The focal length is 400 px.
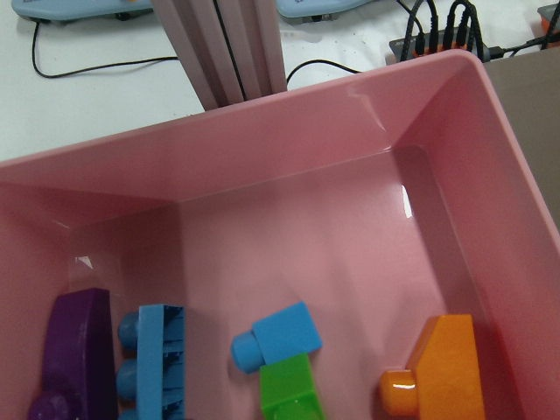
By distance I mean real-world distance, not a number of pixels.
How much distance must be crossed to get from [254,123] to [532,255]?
17.8 cm

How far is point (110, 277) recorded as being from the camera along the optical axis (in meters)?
0.322

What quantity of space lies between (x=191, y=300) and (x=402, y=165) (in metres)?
0.198

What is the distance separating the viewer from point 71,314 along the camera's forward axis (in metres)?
0.287

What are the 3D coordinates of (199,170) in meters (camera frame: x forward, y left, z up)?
(0.298, 0.061, 0.028)

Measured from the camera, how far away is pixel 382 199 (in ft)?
1.048

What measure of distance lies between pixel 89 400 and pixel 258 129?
0.681ft

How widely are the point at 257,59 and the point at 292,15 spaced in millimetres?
275

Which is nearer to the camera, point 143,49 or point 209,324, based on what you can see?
point 209,324

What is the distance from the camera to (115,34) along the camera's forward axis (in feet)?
1.793

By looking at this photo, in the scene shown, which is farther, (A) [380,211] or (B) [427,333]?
(A) [380,211]

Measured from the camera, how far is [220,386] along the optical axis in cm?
29.0

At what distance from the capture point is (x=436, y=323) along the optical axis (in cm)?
25.7

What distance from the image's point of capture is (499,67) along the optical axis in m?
0.347

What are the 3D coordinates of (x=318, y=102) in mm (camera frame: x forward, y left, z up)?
(254, -23, 66)

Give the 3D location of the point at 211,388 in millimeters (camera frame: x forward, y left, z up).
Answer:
(290, 50, -129)

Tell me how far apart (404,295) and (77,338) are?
23.1cm

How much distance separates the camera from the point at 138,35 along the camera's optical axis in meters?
0.542

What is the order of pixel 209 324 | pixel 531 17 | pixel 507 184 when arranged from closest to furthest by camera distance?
pixel 507 184 → pixel 209 324 → pixel 531 17

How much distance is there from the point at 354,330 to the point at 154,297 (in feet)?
0.506

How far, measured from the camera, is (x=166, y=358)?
280 millimetres

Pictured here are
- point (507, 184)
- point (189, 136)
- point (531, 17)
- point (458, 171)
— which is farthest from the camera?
point (531, 17)
